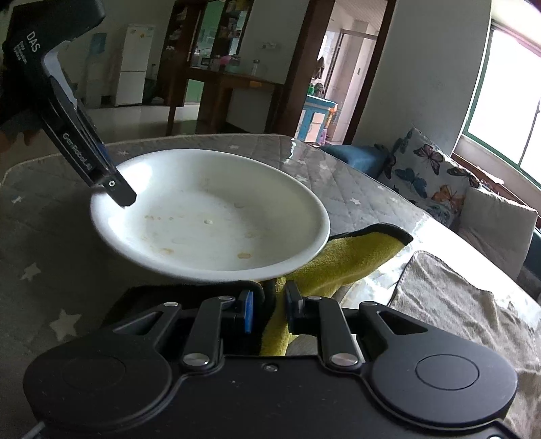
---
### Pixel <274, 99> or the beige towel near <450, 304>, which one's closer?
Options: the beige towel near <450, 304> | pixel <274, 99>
the beige towel near <450, 304>

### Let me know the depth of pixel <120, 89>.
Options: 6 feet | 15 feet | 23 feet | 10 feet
10 feet

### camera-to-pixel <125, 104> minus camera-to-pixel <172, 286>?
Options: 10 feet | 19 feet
10 feet

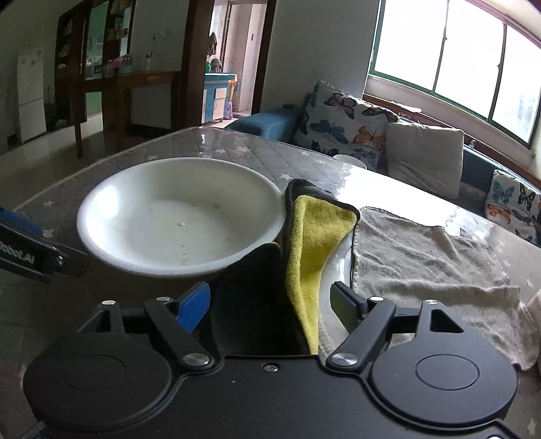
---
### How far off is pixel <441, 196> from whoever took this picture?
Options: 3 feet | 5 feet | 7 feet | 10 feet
5 feet

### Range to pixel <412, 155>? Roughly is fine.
5 feet

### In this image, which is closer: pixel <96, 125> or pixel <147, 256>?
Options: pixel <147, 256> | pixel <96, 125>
pixel <147, 256>

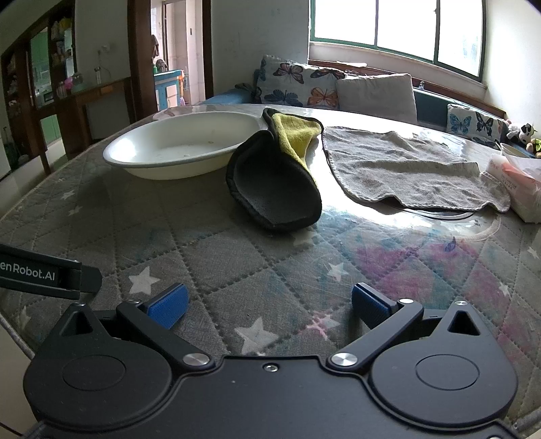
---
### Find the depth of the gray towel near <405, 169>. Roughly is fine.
1 foot

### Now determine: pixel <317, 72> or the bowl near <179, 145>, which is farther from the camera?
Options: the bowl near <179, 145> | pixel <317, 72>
pixel <317, 72>

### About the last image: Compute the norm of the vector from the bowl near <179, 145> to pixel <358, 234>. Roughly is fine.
1 foot

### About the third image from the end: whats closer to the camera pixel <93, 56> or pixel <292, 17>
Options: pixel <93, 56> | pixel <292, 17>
pixel <292, 17>

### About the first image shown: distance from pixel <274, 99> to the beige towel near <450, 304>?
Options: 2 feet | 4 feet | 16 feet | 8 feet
8 feet

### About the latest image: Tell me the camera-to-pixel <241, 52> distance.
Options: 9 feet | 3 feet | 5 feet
5 feet

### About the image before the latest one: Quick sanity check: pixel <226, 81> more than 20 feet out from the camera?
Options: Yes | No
No

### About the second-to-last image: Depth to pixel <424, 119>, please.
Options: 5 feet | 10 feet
5 feet

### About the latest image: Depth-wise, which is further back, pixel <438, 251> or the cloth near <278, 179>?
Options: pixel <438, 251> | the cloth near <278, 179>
the cloth near <278, 179>

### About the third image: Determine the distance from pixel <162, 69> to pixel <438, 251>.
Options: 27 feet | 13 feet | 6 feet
13 feet

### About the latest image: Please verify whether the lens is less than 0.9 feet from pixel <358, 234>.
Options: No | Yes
Yes

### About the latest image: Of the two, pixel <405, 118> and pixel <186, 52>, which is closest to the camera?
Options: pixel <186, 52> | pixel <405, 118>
pixel <405, 118>

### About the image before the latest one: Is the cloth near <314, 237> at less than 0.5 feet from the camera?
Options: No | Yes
No

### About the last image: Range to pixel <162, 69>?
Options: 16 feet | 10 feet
10 feet

